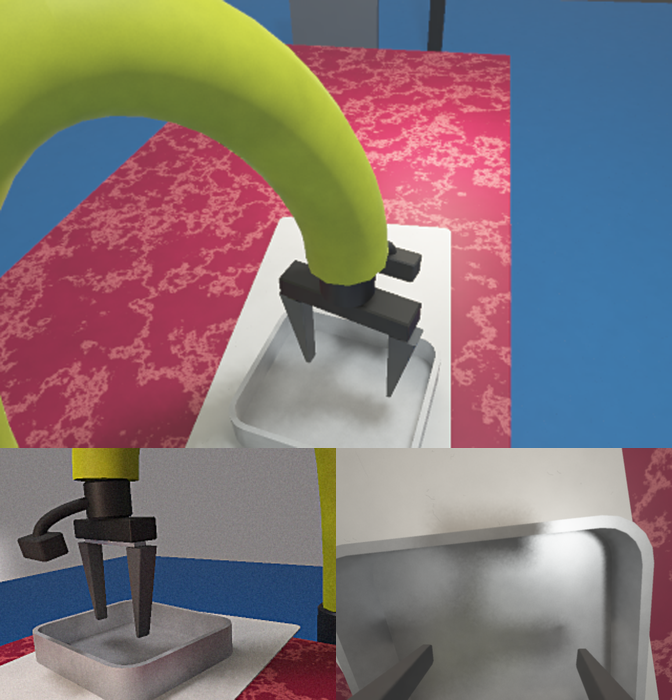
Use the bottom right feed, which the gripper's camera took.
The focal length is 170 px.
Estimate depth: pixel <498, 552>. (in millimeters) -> 131 millimeters
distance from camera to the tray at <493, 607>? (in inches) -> 5.6 inches
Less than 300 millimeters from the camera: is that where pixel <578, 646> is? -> yes
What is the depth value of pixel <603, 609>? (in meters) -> 0.130 meters
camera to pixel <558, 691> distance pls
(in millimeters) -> 153 millimeters
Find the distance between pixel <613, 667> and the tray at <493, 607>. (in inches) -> 4.6 inches
